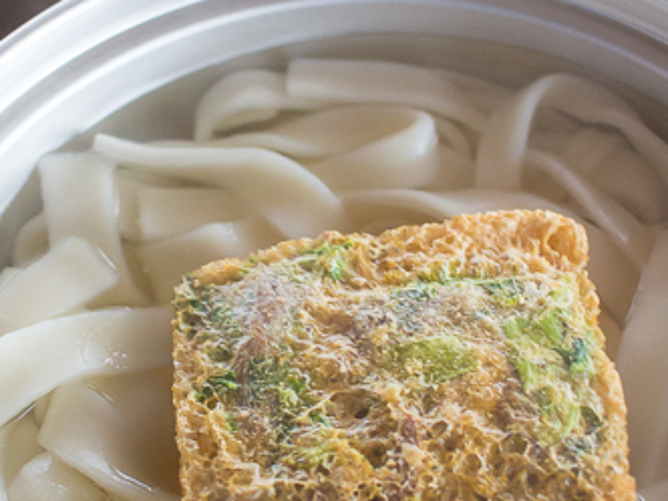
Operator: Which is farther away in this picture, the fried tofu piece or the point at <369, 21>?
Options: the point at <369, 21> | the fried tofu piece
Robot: the point at <369, 21>
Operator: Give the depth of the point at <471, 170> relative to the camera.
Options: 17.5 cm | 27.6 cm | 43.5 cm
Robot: 27.6 cm
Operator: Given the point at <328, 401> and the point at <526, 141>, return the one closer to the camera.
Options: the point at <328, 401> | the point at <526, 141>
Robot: the point at <328, 401>
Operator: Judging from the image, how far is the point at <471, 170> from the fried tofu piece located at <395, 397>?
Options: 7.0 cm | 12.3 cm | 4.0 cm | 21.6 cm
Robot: 7.0 cm
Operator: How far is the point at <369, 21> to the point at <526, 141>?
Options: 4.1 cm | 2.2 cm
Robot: 4.1 cm
